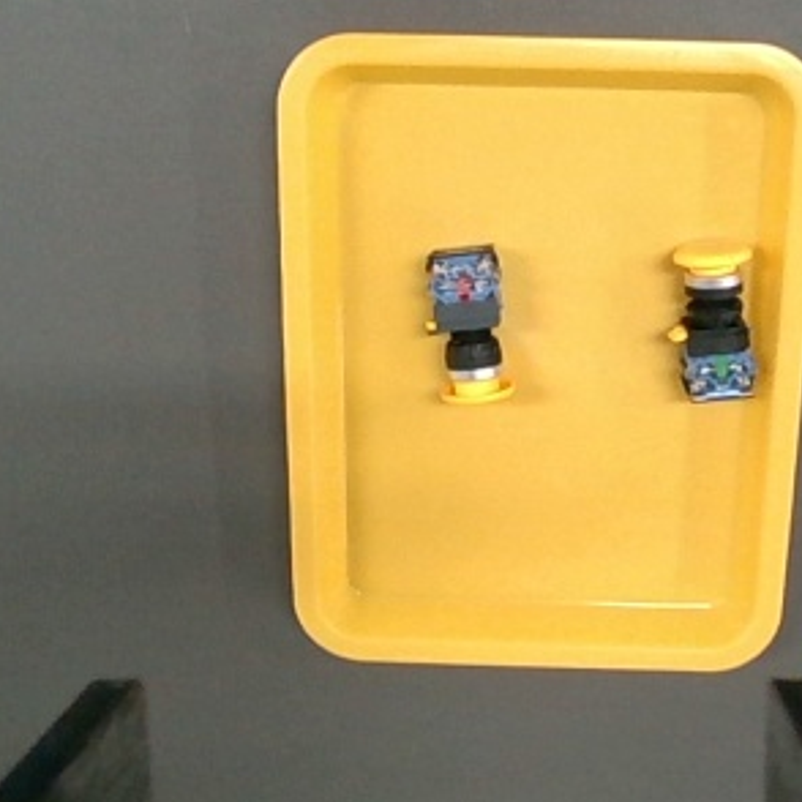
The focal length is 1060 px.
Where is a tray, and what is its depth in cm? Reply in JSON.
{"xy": [555, 560], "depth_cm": 59.4}
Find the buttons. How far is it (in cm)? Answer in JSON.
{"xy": [467, 328], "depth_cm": 52.9}
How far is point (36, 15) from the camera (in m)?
0.532
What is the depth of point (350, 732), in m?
0.625
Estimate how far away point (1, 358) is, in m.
0.577
